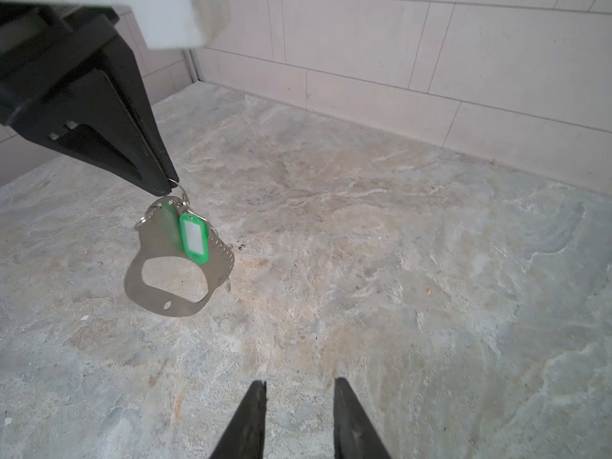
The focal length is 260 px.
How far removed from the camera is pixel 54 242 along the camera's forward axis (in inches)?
15.79

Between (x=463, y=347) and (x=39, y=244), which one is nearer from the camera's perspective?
(x=463, y=347)

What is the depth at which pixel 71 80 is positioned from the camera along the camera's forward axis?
11.7 cm

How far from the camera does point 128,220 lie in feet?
1.392

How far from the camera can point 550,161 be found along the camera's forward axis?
47.2 cm

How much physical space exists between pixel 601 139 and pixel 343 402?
585mm

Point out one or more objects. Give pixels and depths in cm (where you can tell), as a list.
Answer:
- green key [193,239]: 20.4 cm
- keyring [153,239]

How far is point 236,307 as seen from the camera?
12.69 inches

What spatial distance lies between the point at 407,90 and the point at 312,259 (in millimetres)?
386

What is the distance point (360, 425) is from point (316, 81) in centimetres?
67.1

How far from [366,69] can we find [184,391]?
60.4cm

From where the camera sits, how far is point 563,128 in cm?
44.1

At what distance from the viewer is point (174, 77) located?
0.778 metres

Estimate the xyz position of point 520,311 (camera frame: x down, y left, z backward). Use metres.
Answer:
(0.093, -0.255, -0.315)

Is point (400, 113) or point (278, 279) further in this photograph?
point (400, 113)

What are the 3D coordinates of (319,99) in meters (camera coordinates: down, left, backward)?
(-0.291, -0.031, -0.646)

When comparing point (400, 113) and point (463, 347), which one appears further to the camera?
point (400, 113)

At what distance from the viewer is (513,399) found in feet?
0.844
